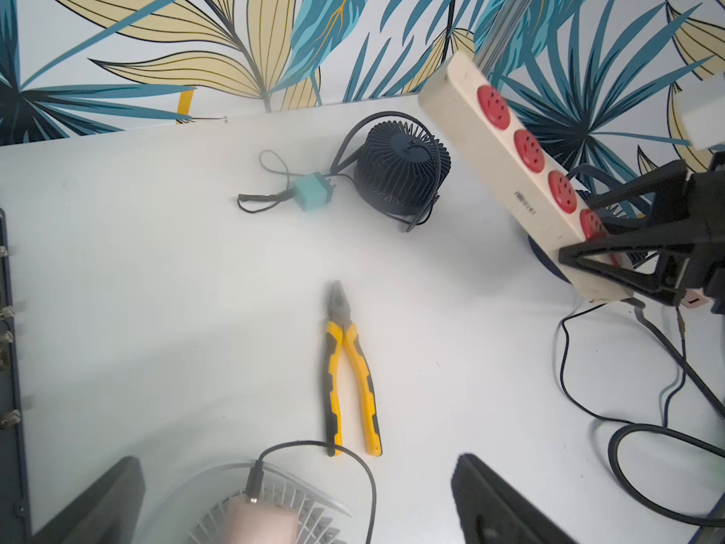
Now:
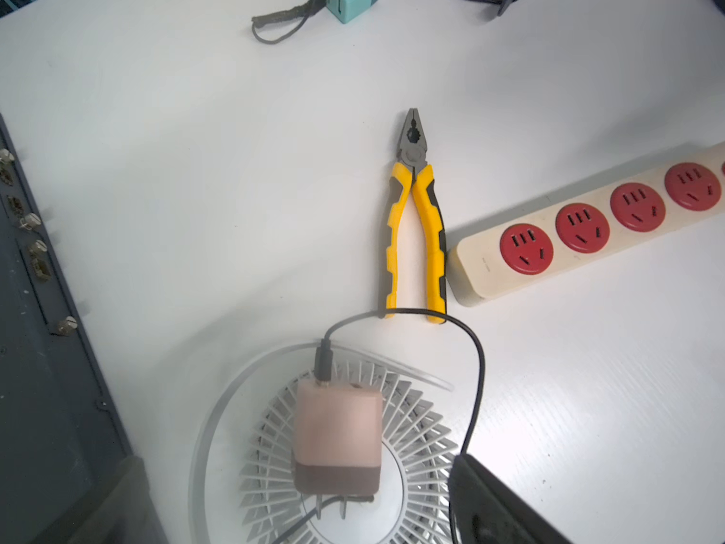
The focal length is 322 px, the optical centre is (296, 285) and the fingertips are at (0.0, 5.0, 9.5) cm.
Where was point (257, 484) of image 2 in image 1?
out of view
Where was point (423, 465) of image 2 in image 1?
out of view
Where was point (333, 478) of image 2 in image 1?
out of view
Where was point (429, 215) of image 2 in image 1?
[358, 363]
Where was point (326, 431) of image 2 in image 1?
out of view
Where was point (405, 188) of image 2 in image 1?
[339, 342]
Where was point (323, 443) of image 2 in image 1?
out of view
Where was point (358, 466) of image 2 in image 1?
out of view
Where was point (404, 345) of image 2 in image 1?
[322, 474]
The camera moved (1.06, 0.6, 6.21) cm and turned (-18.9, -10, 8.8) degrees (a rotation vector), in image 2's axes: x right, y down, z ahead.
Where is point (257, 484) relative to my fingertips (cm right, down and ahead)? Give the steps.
In image 1: out of view, so can't triangulate
Depth by eye ≈ 17.6 cm
Right of the camera ≈ -2.1 cm
Down from the camera ≈ 10.2 cm
Offset = (right, down, depth) - fingertips = (-2.1, 10.2, 17.6) - (0.0, 5.0, 9.5) = (-2.1, 5.2, 8.1) cm
Would the fingertips close on that exact spot? no
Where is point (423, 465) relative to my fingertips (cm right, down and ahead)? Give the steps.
In image 1: out of view, so can't triangulate
Depth by eye ≈ 17.7 cm
Right of the camera ≈ 7.0 cm
Down from the camera ≈ 9.3 cm
Offset = (right, down, depth) - fingertips = (7.0, 9.3, 17.7) - (0.0, 5.0, 9.5) = (7.0, 4.3, 8.2) cm
Would the fingertips close on that exact spot? no
